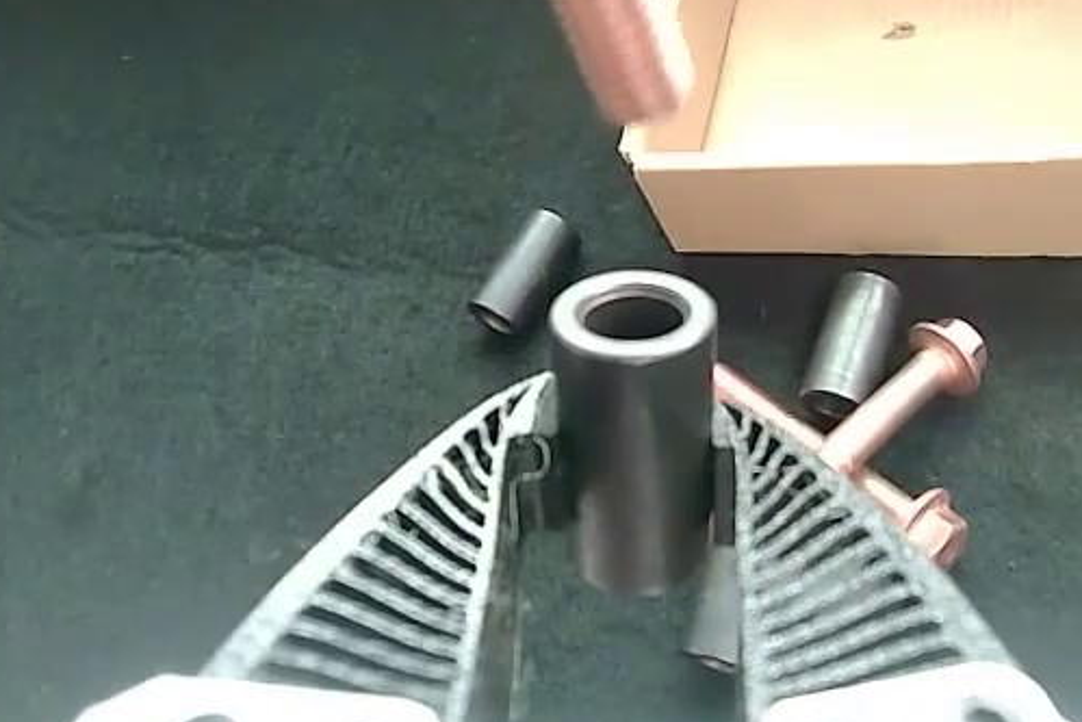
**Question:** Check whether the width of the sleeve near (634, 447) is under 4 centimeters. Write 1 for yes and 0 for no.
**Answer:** 1

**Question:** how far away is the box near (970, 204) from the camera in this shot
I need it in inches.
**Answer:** Approximately 10.0 inches

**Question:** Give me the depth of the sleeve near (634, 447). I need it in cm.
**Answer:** Approximately 11.5 centimeters

